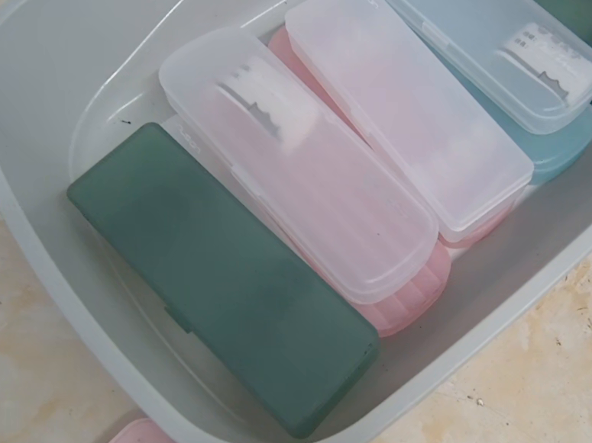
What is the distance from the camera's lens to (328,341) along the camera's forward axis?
266mm

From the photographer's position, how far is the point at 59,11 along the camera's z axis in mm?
351

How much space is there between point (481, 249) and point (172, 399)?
214 mm

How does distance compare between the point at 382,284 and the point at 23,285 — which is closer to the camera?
the point at 382,284

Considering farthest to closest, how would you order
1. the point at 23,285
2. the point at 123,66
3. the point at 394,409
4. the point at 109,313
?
the point at 123,66 > the point at 23,285 > the point at 109,313 > the point at 394,409

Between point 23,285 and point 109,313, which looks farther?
point 23,285

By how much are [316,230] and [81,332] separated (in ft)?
0.43

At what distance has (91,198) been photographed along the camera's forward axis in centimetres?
32.2

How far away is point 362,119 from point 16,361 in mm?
257

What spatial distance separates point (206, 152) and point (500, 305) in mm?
206

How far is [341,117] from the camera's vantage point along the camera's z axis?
342mm

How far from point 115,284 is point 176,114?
0.11m

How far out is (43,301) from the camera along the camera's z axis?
1.169 ft

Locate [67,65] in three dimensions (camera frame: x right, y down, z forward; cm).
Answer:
(-14.3, -9.2, 37.2)

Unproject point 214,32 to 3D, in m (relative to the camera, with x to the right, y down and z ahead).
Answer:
(-0.051, -0.117, 0.374)

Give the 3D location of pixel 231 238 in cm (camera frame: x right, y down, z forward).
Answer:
(-3.3, 1.1, 29.9)

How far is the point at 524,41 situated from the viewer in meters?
0.35

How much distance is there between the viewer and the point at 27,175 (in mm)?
317

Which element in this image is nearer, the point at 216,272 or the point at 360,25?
the point at 216,272

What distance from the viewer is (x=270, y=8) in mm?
425

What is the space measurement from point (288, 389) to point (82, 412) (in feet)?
0.46

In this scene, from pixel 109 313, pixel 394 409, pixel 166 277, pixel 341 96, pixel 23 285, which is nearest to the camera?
pixel 394 409

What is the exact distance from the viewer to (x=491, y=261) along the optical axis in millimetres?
329
